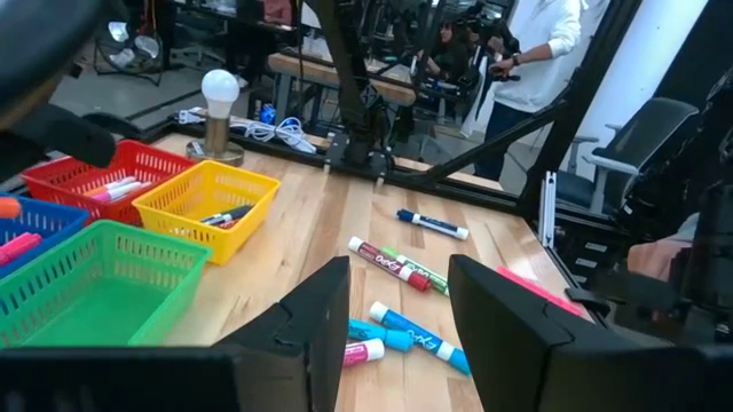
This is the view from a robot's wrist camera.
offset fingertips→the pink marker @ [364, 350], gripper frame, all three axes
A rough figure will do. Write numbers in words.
Left one inch, down seven inches and forward seven inches.

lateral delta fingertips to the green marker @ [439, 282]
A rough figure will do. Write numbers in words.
Right three inches.

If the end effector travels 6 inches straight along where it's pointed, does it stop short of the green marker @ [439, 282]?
Yes.

